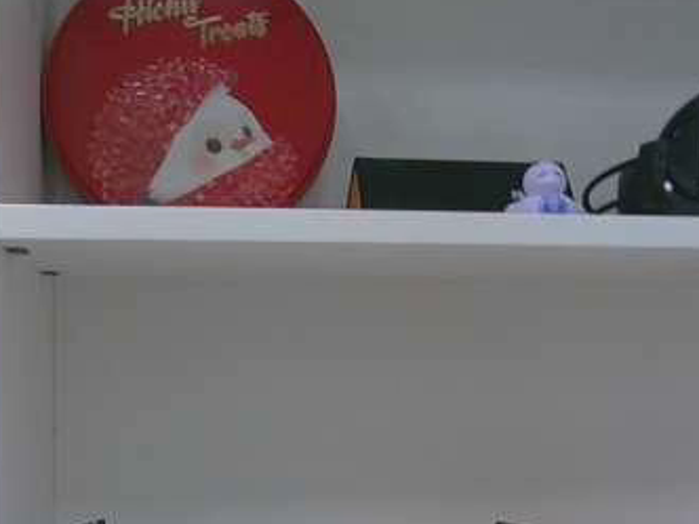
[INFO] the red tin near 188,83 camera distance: 0.597 meters
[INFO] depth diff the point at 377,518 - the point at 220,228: 0.236 meters
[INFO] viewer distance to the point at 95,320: 0.634 meters
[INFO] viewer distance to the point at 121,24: 0.592 meters
